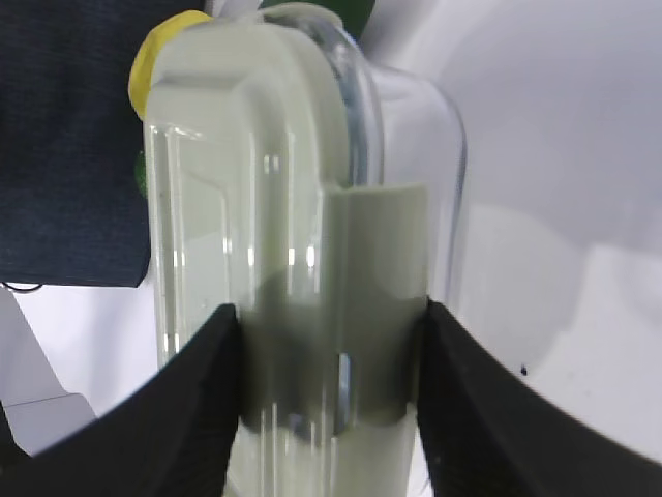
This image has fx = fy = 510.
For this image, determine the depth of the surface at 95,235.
31 centimeters

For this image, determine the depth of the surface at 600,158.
14 centimeters

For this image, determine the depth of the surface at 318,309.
9 centimeters

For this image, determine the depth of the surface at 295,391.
10 centimeters

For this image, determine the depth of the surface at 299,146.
9 centimeters

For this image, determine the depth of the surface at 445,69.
18 centimeters

